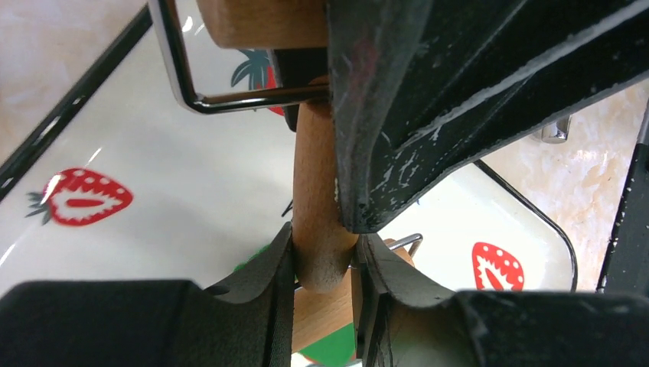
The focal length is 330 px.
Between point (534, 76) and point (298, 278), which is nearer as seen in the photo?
point (534, 76)

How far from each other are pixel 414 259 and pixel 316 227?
0.153 metres

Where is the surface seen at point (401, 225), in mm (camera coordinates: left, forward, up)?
(-51, 235, -30)

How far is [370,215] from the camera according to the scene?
0.269 ft

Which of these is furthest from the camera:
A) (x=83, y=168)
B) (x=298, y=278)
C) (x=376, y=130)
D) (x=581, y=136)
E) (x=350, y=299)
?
(x=581, y=136)

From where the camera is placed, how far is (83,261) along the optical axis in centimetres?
17.6

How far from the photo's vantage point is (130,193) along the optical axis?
0.603ft

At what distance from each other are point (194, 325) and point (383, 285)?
5.5cm

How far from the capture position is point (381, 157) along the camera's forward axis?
0.064 m

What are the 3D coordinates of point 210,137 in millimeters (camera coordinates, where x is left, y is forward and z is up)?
(71, 198, 28)

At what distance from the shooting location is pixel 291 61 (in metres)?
0.078

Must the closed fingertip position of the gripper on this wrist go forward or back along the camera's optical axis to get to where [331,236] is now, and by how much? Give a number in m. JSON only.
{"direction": "back", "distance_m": 0.041}

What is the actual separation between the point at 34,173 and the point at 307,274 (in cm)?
15.8

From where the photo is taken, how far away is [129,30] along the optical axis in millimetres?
186

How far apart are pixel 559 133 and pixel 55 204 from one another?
0.346m

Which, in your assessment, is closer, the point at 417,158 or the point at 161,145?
the point at 417,158

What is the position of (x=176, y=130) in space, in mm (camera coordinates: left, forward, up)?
(90, 192, 31)

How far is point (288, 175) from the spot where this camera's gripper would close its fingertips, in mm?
72

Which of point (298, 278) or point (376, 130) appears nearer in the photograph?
point (376, 130)

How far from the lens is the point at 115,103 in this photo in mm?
183

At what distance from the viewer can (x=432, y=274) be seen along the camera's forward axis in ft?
0.794

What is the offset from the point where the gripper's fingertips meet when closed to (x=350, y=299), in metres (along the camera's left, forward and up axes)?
(-0.010, 0.005, -0.035)

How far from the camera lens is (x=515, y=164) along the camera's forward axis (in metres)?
0.272

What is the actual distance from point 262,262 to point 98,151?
143mm

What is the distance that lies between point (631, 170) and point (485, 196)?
178mm

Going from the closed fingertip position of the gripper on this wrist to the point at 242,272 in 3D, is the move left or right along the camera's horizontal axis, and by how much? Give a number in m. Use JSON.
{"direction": "left", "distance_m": 0.023}

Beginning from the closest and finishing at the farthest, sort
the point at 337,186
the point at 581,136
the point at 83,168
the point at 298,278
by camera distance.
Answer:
the point at 337,186 → the point at 298,278 → the point at 83,168 → the point at 581,136
